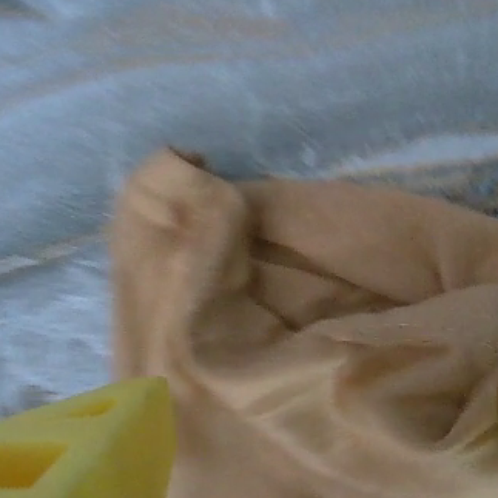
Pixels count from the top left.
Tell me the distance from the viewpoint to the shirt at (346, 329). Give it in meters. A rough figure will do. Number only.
0.12
